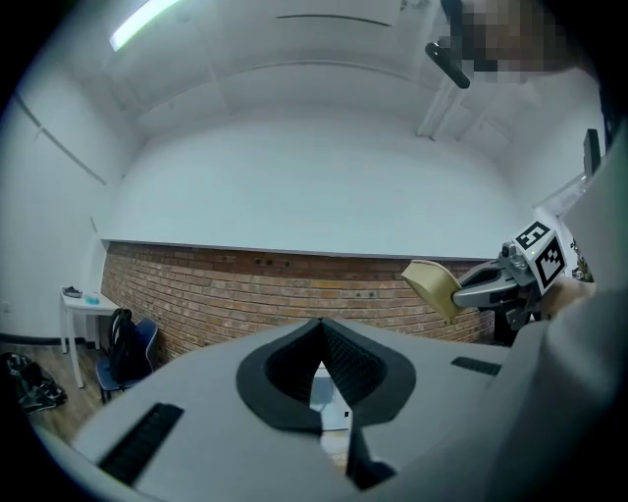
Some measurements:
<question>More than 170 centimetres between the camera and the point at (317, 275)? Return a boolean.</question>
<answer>false</answer>
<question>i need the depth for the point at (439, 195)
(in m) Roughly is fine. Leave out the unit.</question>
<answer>0.98</answer>
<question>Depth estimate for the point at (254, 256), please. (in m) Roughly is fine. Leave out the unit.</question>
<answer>0.95</answer>
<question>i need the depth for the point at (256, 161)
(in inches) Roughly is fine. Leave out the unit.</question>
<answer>40</answer>
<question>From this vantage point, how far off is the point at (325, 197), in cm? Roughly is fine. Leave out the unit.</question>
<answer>93</answer>
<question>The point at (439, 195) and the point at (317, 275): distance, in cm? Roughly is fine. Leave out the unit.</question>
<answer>118</answer>
